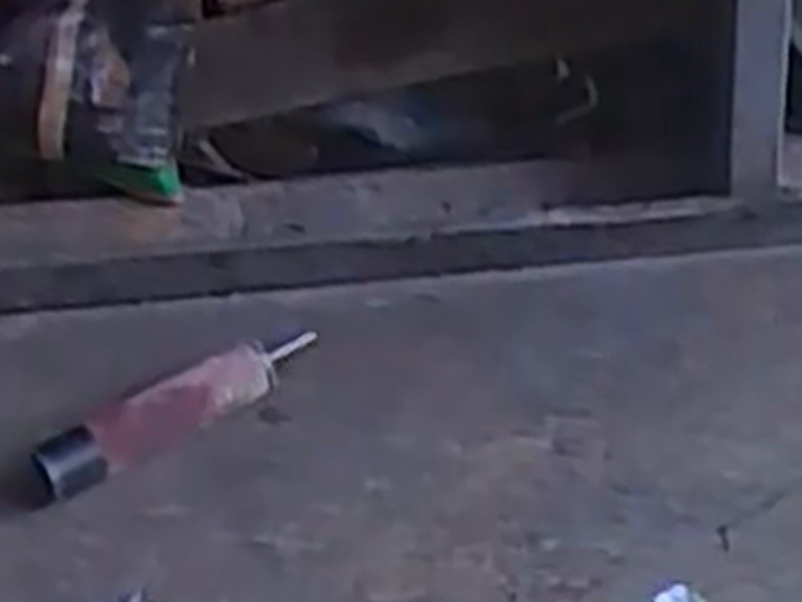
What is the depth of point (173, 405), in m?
0.861
